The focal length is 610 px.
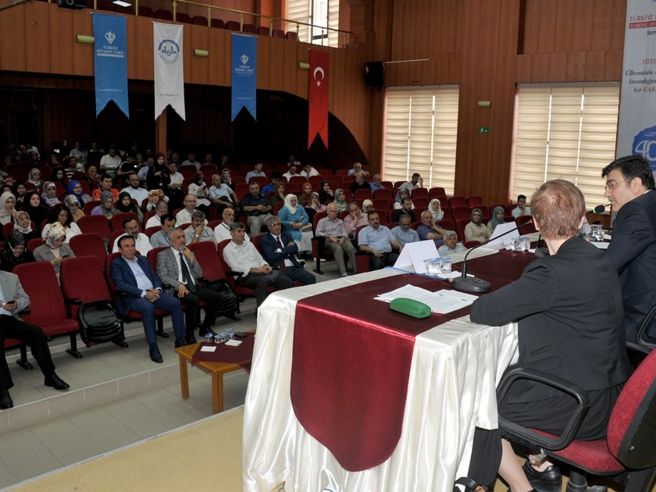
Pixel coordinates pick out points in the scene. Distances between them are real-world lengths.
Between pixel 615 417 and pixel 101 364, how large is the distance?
431cm

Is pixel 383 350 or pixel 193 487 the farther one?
pixel 193 487

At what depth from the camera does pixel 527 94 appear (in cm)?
1174

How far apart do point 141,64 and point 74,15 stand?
4.07 ft

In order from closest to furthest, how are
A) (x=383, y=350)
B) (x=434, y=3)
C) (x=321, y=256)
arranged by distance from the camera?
(x=383, y=350)
(x=321, y=256)
(x=434, y=3)

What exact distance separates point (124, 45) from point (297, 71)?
3837mm

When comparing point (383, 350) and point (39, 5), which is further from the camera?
point (39, 5)

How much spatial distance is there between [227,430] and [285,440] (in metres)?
0.88

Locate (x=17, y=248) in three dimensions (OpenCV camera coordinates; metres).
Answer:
(-2.82, 0.03, 5.60)

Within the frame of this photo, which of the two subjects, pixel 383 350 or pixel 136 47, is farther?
pixel 136 47

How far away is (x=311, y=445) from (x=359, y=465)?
260mm

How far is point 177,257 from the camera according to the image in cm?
591

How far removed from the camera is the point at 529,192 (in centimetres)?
1210

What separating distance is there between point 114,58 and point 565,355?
9.70m

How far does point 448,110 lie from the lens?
13.0 m

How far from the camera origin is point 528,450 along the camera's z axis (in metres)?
2.81

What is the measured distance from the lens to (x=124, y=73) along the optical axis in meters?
10.1

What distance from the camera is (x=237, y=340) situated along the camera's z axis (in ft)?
16.2

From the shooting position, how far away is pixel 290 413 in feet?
7.99

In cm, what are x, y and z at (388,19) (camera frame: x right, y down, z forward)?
(139, -519, 1390)

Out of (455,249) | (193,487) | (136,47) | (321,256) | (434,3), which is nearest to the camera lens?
(193,487)

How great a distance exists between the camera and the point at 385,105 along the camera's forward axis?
14230 millimetres

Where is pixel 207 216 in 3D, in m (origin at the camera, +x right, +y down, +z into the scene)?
(-1.85, -0.45, 9.38)
